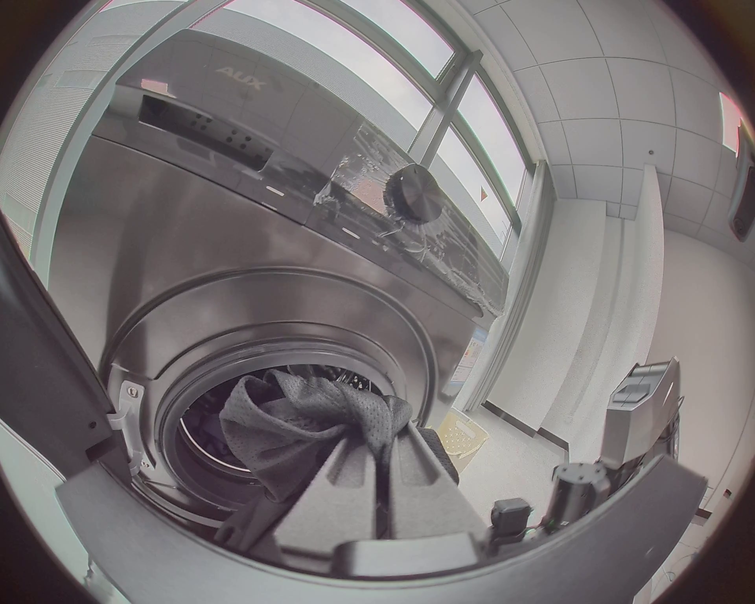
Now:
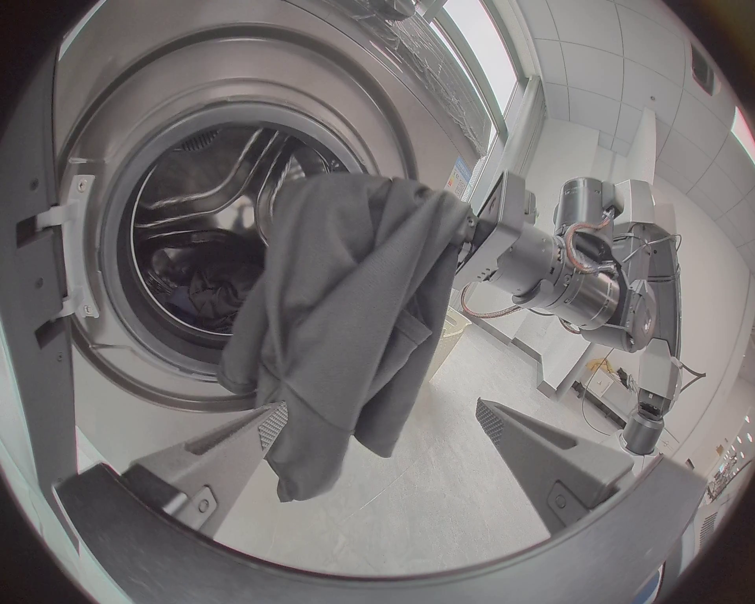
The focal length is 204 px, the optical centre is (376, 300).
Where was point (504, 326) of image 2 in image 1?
[530, 415]
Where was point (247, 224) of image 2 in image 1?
hidden
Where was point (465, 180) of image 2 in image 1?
[482, 342]
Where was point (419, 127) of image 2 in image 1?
[440, 325]
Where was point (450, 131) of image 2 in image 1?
[469, 313]
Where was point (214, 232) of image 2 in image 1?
hidden
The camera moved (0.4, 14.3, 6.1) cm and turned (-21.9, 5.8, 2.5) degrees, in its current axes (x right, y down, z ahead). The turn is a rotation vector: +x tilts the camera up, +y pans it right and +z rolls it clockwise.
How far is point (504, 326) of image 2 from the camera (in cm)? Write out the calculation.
In image 1: (530, 415)
Lens distortion: too large to triangulate
Depth ~ 214.6 cm
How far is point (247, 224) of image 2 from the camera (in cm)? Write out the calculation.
In image 1: hidden, so can't triangulate
Depth ~ 37.5 cm
